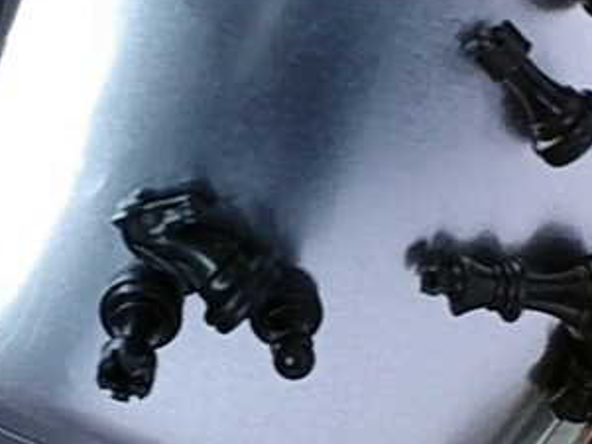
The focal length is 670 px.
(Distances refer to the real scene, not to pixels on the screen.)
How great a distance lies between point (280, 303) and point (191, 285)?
1.9cm

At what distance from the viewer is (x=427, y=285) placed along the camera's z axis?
137 mm

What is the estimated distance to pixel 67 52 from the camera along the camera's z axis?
12.0 cm

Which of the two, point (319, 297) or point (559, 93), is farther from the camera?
point (319, 297)

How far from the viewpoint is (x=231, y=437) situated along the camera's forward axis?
0.16m

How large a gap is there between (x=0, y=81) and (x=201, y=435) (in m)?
0.10

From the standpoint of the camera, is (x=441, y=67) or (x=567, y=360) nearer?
(x=441, y=67)

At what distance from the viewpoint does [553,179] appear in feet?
0.47

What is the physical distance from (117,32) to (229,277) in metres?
0.05

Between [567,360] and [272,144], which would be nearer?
[272,144]

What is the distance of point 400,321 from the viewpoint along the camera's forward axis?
0.496 ft

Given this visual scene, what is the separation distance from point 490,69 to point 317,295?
0.06 meters

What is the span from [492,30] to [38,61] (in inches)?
3.48

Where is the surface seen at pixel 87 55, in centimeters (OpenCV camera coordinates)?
(-3.9, -3.2, 12.0)

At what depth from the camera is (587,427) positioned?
0.15 meters

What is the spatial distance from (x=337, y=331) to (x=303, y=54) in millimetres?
62

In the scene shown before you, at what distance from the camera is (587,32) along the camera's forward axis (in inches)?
5.12

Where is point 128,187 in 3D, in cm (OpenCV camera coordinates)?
(-3.4, -0.7, 13.2)

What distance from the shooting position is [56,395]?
0.490 ft

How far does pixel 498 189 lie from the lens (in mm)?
141

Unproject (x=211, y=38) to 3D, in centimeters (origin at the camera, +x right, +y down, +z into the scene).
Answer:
(-1.6, -3.5, 12.2)
